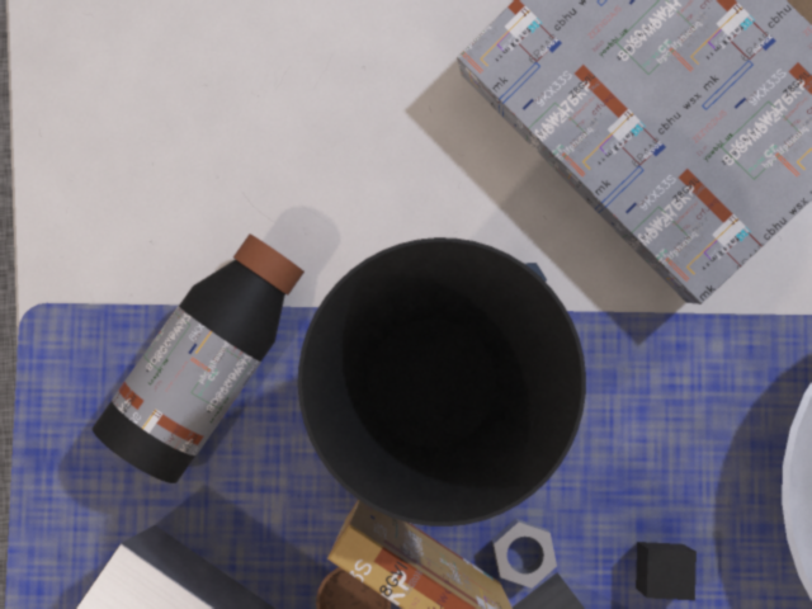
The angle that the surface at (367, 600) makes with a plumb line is 90 degrees.
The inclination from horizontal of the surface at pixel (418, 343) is 0 degrees.
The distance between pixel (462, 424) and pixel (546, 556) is 3 inches.
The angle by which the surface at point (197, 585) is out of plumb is 0 degrees.
